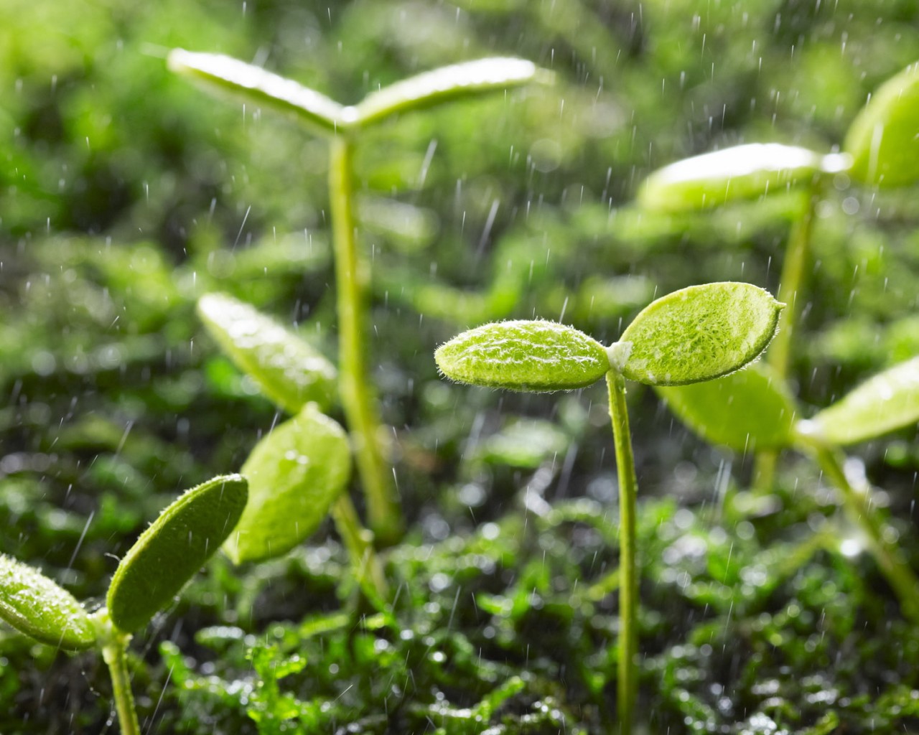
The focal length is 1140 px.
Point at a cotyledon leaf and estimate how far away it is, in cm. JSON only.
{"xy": [449, 86], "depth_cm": 11.1}
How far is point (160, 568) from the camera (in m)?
0.089
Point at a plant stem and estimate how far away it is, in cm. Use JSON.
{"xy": [357, 349], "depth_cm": 12.1}
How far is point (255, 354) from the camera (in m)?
0.103
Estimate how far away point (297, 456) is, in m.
0.099
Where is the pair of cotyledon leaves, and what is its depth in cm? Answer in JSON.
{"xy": [372, 104], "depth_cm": 11.5}
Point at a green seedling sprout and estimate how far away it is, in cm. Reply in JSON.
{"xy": [341, 210], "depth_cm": 11.8}
